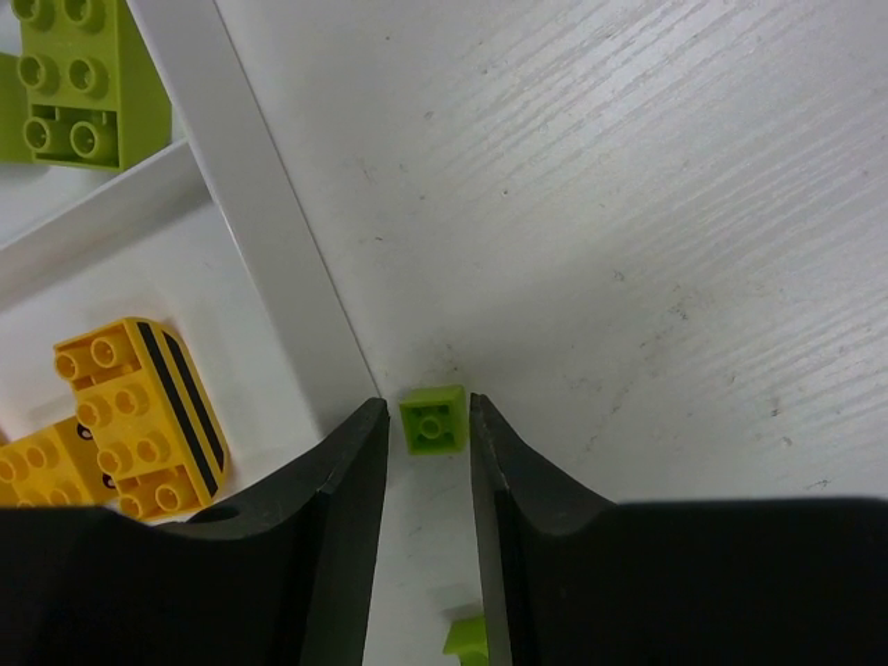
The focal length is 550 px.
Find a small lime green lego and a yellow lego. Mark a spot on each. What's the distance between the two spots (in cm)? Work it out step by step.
Small lime green lego: pixel (466, 637), depth ~ 17.4 cm
Yellow lego: pixel (131, 373), depth ~ 16.4 cm
Difference across the image ~ 13.2 cm
Depth difference = 17.4 - 16.4 = 1.0 cm
Distance = sqrt(difference across the image**2 + depth difference**2) = sqrt(13.2**2 + 1.0**2) = 13.2 cm
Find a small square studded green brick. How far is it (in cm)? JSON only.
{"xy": [433, 412], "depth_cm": 15.2}
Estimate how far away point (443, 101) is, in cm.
14.3
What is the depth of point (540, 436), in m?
0.158
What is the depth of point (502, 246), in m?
0.148
